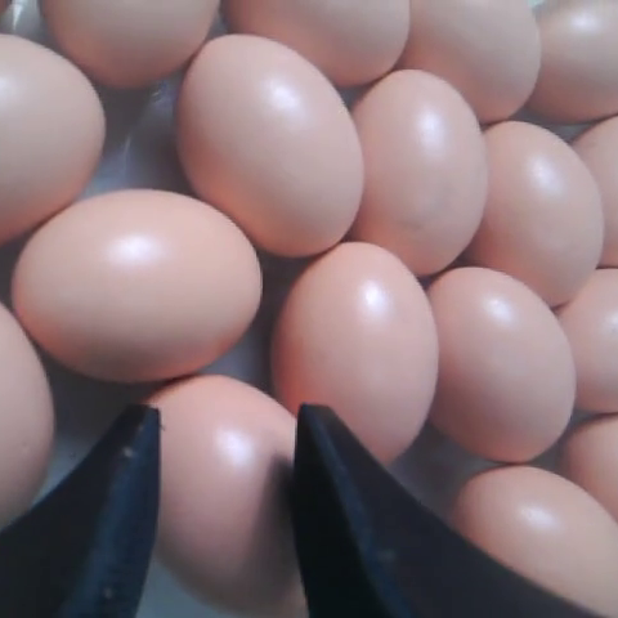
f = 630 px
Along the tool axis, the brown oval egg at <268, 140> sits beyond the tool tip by 0.043 meters.
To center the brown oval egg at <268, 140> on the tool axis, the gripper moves 0.009 meters to the right and 0.052 meters up.
